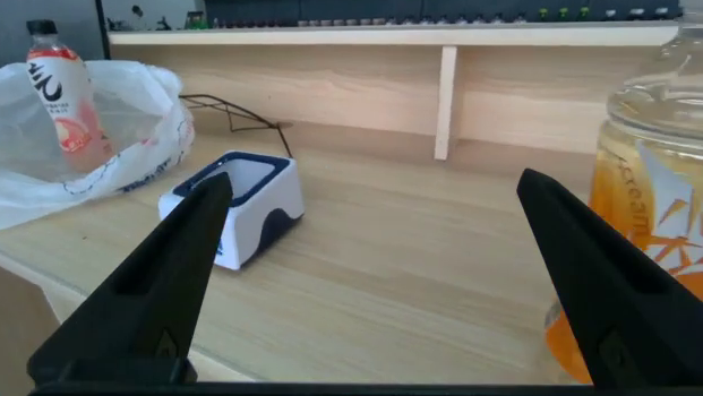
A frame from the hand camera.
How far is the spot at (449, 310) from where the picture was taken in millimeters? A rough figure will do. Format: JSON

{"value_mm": 278}

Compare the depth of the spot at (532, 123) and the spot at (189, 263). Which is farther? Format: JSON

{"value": "spot at (532, 123)"}

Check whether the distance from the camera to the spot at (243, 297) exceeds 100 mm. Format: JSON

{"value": true}

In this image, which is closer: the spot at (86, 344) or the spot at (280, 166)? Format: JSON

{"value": "spot at (86, 344)"}

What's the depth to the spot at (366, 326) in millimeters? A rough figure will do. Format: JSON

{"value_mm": 270}

